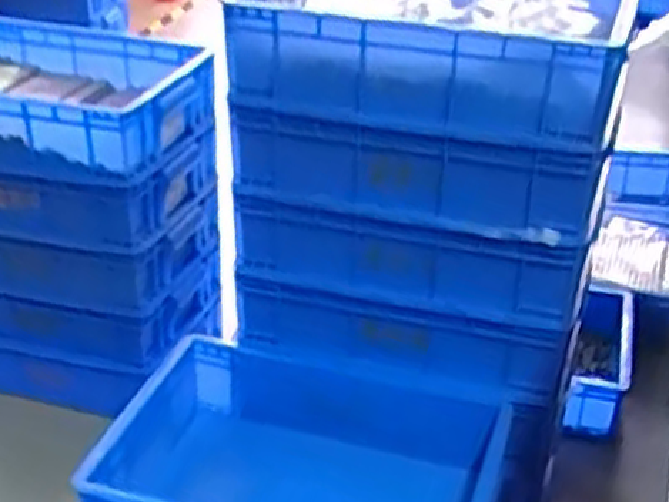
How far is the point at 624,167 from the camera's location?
2276mm

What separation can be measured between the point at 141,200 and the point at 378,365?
0.444 meters

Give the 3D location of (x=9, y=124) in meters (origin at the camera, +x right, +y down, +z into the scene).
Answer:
(-0.439, -0.168, 1.438)

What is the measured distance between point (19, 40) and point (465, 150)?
88.5cm

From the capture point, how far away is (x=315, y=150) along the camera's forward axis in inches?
43.99

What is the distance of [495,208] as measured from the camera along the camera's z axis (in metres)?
1.095

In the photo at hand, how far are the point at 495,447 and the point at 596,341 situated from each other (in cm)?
64.0

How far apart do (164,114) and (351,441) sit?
0.546 m

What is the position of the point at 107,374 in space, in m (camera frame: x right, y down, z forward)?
(-0.349, 0.190, 1.595)

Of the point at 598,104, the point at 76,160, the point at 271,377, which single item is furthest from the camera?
the point at 76,160

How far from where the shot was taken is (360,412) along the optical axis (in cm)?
123.4

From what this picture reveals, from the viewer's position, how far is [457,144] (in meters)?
1.089

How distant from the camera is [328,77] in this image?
109.3cm

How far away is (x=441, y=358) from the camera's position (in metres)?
1.187

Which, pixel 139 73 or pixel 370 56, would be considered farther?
pixel 139 73

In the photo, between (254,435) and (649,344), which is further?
(649,344)

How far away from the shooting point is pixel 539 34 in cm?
106.3

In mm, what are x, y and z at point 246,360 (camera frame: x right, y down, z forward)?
(-107, 133, 1261)

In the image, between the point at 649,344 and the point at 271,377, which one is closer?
the point at 271,377

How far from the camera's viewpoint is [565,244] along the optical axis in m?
1.089

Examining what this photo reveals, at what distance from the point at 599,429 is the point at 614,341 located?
0.210m

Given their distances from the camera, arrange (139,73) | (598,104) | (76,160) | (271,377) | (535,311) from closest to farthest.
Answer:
(598,104) < (535,311) < (271,377) < (76,160) < (139,73)

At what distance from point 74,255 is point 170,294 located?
16.5 cm
